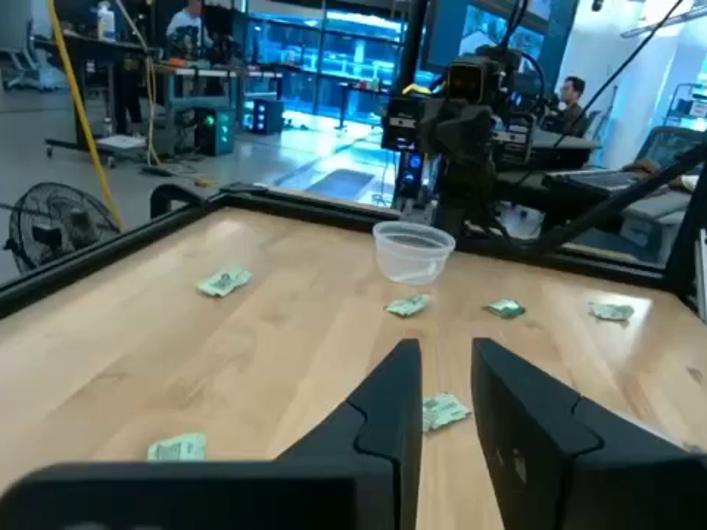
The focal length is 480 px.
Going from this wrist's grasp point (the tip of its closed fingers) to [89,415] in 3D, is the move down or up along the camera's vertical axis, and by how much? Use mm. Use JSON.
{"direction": "down", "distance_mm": 78}

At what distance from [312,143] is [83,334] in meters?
4.71

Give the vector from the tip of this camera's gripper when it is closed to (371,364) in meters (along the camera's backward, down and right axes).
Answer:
(-0.309, 0.067, -0.004)

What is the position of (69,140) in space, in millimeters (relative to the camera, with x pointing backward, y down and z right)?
(-4507, -1112, -2521)

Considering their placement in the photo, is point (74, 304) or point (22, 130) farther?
point (22, 130)

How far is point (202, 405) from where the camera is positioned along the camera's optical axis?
34.4 centimetres

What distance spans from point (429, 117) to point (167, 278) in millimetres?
335

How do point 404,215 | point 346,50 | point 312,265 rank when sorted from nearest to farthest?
point 312,265
point 404,215
point 346,50

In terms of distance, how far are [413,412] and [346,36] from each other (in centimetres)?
501.3

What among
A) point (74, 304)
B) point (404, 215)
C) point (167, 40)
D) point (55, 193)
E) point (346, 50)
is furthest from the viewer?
point (346, 50)

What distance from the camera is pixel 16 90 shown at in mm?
5311

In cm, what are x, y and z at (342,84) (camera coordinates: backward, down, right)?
(-471.5, -176.5, -9.8)

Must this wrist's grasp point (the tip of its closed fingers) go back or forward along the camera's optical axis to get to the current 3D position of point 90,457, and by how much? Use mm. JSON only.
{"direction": "forward", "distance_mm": 185}

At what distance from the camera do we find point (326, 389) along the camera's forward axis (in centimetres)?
37.7

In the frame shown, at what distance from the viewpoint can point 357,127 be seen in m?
4.83

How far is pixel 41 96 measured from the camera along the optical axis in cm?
549.7

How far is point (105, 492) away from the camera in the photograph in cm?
3.7

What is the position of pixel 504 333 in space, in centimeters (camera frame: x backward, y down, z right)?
(-49.8, 7.4, 16.2)

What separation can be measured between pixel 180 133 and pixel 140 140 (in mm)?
365

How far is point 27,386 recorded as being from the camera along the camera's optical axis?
343 mm

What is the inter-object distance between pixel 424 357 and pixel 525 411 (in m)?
0.38

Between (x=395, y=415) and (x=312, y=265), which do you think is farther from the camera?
(x=312, y=265)

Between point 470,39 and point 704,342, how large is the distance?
0.93 meters

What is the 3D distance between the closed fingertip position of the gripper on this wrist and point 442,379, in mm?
314

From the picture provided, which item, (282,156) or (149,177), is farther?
(282,156)

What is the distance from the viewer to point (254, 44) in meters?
4.65

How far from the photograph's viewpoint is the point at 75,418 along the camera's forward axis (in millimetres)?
320
